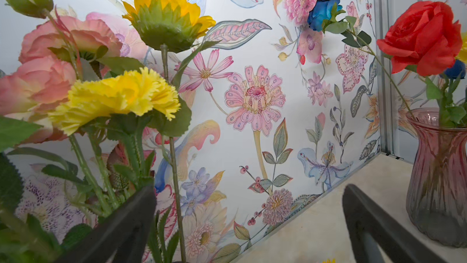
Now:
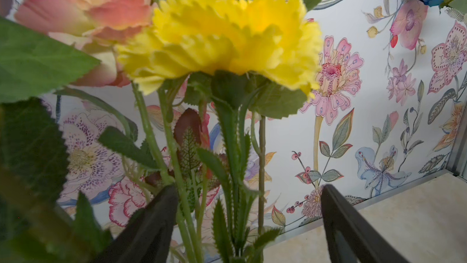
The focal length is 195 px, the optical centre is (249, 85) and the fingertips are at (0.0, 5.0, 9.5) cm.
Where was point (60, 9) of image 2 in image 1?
[11, 99]
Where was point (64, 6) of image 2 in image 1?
[14, 96]
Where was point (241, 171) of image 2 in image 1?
[142, 171]
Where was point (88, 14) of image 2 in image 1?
[30, 98]
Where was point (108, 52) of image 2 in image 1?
[45, 118]
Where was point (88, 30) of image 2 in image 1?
[31, 107]
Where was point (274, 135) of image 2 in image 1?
[219, 156]
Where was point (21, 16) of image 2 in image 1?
out of view
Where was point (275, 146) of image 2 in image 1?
[222, 165]
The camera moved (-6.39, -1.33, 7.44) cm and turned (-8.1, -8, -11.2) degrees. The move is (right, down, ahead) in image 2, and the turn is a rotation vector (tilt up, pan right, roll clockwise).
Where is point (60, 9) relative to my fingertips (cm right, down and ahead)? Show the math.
Match in image 1: (11, 99)
Lens distortion: small, but non-square pixels can throw off triangulation
Depth by eye ≈ 7.8 cm
Right of the camera = (x − centre x) × depth / focal length = (60 − 249) × 7.8 / 195 = -7.6 cm
Down from the camera = (y − centre y) × depth / focal length = (9 − 85) × 7.8 / 195 = -3.0 cm
Offset = (right, down, depth) − fingertips = (-7.6, -3.0, 7.8) − (0.0, 5.0, 9.5) = (-7.6, -8.0, -1.7) cm
Between the fingers? no
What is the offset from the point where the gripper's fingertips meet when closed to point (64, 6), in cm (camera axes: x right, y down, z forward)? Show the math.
Match in image 1: (14, 96)
Lens distortion: small, but non-square pixels can throw off triangulation
Depth by eye ≈ 7.8 cm
Right of the camera ≈ -7.4 cm
Down from the camera ≈ -3.0 cm
Offset = (right, down, depth) − fingertips = (-7.4, -3.0, 7.8) − (0.0, 5.0, 9.5) = (-7.4, -8.0, -1.7) cm
Between the fingers? no
